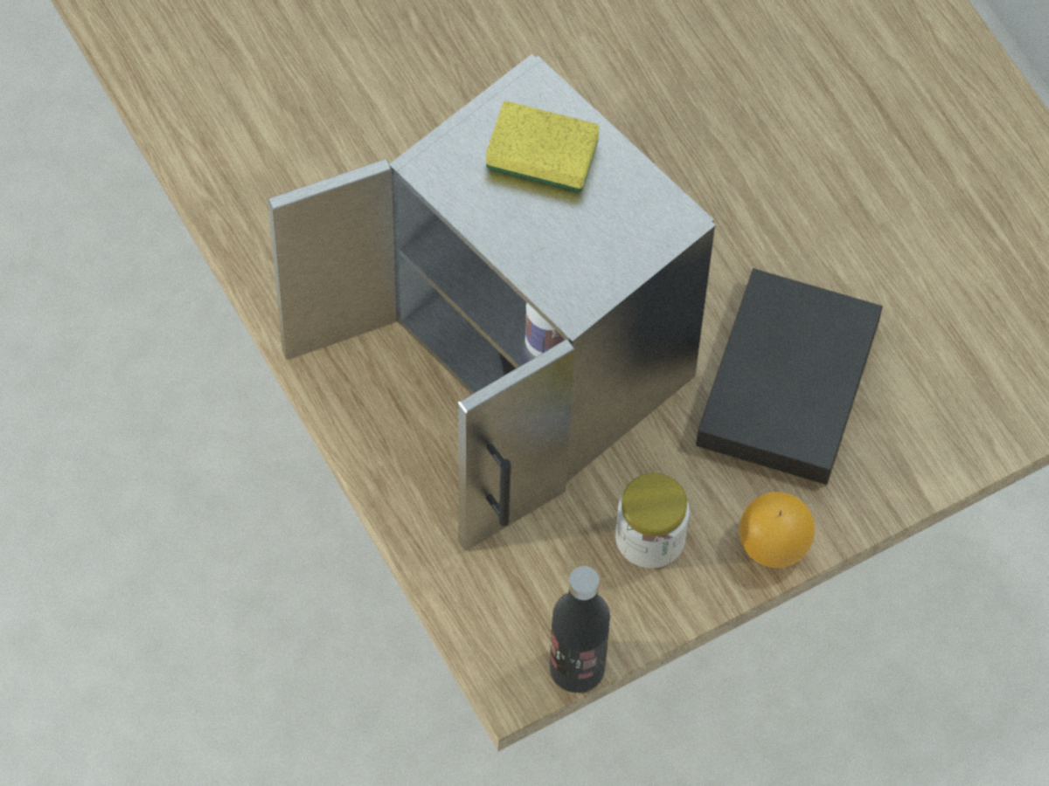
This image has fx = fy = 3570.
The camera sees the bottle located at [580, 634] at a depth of 3.7 m.
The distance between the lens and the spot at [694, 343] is 3.9 m.
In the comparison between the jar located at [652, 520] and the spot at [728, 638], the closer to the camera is the jar located at [652, 520].
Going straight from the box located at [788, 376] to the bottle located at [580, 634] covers 0.4 m.
